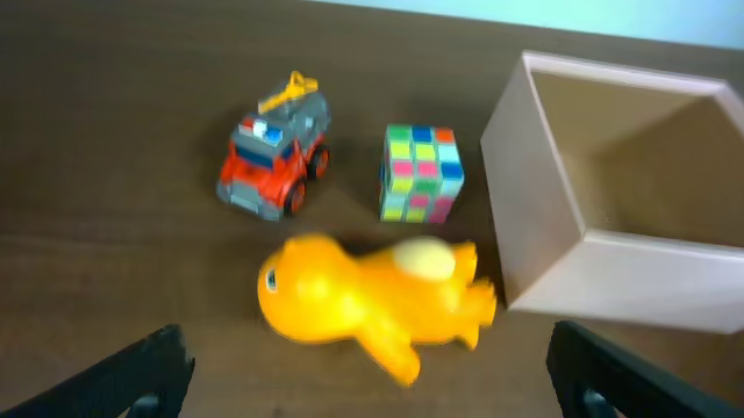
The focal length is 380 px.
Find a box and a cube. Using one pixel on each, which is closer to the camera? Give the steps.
Box: pixel (613, 138), depth ≈ 37.8 cm
Cube: pixel (422, 175), depth ≈ 28.0 cm
Comparison: 28.0 < 37.8
Answer: cube
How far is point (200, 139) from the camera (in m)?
0.349
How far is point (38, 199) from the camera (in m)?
0.292
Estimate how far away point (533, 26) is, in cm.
57.6
